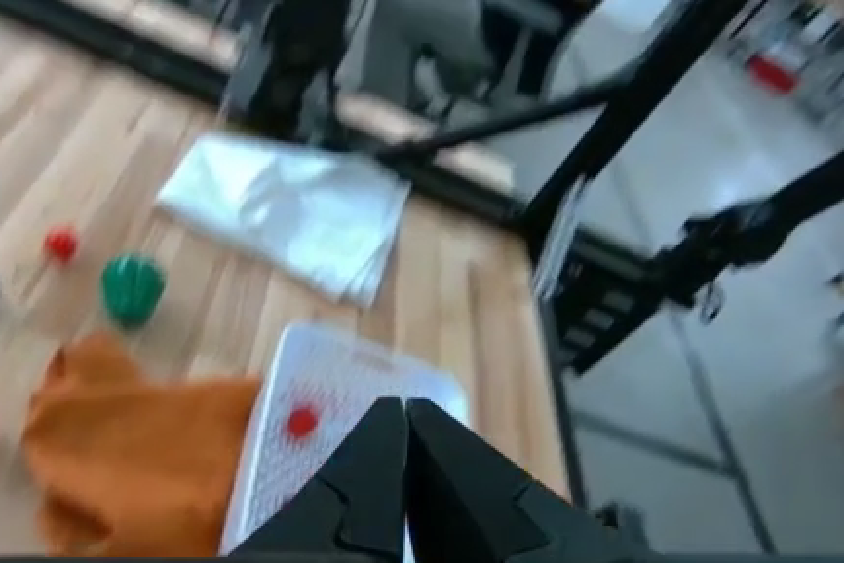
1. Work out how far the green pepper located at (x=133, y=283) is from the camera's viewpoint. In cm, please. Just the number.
48.1
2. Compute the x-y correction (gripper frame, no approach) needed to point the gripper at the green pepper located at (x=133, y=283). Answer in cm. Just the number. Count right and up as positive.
(-18.2, -8.2)
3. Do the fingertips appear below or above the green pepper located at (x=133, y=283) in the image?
below
